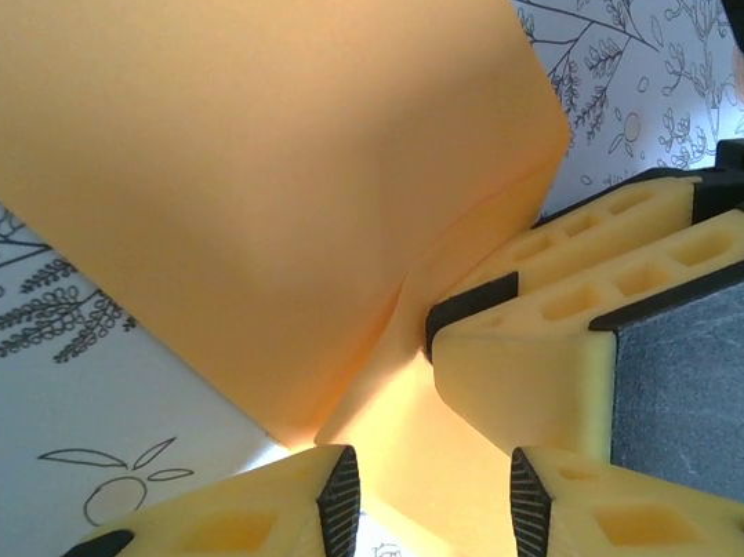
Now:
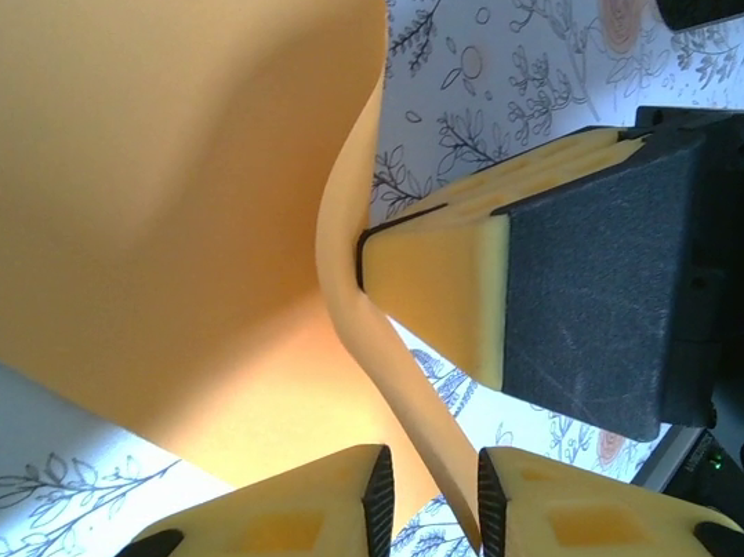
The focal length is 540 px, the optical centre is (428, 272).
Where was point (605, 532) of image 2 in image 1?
on the gripper
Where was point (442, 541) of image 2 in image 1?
out of view
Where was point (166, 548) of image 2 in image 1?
on the gripper
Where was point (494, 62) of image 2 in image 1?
[649, 125]
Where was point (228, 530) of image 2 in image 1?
on the gripper
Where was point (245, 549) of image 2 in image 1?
on the gripper
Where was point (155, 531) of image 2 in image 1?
on the gripper
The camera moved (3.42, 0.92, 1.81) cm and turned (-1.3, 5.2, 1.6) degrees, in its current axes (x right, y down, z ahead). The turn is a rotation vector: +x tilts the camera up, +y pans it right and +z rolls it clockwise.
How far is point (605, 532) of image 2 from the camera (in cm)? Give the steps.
Same point in image 1: it moves with the camera, so can't triangulate
Estimated depth ~ 6.8 cm
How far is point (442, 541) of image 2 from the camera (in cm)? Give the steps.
Same point in image 1: out of view, so can't triangulate
Estimated depth ~ 18.1 cm
